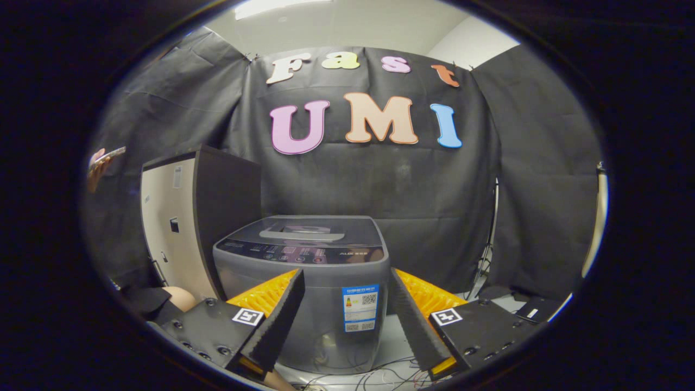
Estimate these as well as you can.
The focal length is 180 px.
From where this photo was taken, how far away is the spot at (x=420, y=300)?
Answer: About 9.2 centimeters.
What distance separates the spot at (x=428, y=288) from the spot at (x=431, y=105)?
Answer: About 95.6 centimeters.
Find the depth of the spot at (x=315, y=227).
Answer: About 46.6 centimeters.
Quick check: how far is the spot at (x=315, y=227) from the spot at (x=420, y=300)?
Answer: About 39.9 centimeters.
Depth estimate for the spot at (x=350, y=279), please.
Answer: About 26.2 centimeters.
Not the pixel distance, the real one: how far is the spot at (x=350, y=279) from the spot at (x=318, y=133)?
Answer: About 68.7 centimeters.
